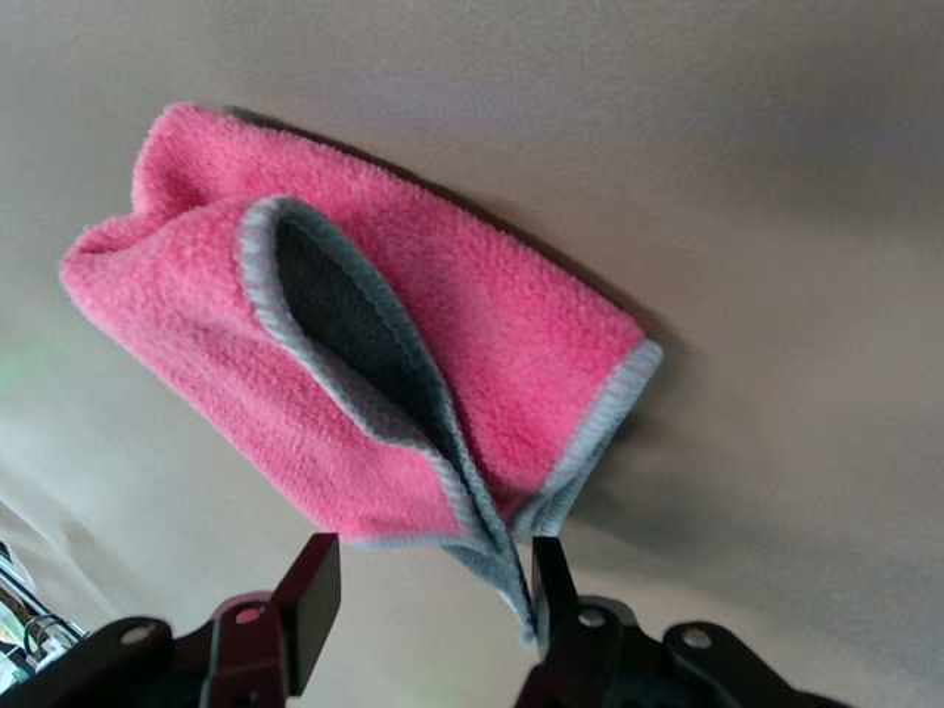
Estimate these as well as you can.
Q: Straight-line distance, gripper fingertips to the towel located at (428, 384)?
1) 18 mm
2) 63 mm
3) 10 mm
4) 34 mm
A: 2) 63 mm
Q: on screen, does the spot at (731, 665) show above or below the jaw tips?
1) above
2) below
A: 2) below
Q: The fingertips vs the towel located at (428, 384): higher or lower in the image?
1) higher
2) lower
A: 2) lower
